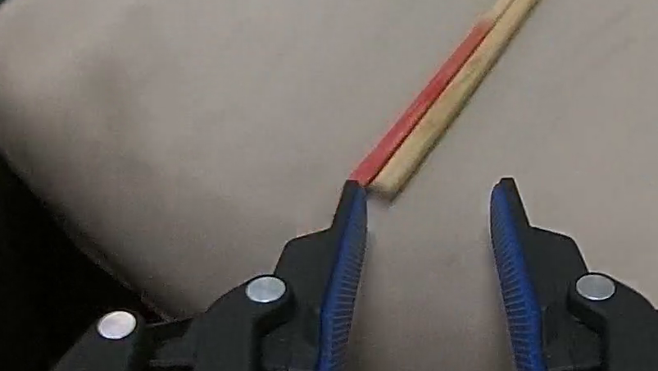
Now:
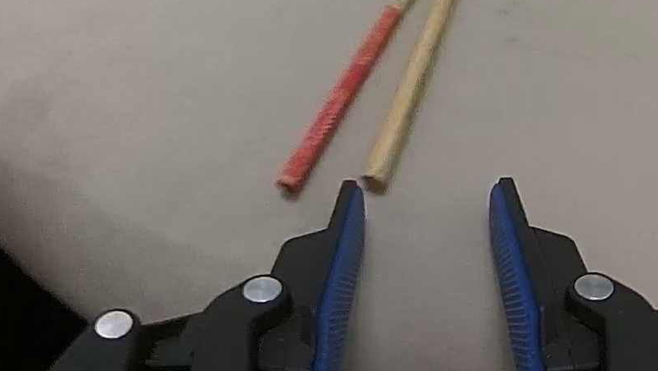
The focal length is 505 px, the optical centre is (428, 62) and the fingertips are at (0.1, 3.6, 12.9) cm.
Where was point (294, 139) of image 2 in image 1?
[369, 146]
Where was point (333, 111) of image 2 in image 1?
[412, 118]
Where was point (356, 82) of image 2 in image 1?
[437, 90]
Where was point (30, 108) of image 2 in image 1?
[108, 88]
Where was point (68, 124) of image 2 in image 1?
[151, 105]
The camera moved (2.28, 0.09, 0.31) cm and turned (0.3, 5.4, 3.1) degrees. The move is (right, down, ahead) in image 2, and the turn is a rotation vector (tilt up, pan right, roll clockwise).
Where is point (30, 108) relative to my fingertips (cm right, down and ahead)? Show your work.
In image 1: (108, 88)
Lens distortion: too large to triangulate
Depth ~ 16.2 cm
Right of the camera ~ -16.7 cm
Down from the camera ~ 1.9 cm
From the fingertips = (right, down, depth) - fingertips = (-16.7, 1.9, 16.2) - (0.1, 3.6, 12.9) = (-16.8, -1.7, 3.3) cm
Between the fingers? no
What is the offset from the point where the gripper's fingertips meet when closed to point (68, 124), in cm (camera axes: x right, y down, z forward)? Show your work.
In image 1: (151, 105)
Lens distortion: too large to triangulate
Depth ~ 15.6 cm
Right of the camera ~ -13.8 cm
Down from the camera ~ 2.4 cm
From the fingertips = (right, down, depth) - fingertips = (-13.8, 2.4, 15.6) - (0.1, 3.6, 12.9) = (-13.9, -1.2, 2.7) cm
Between the fingers? no
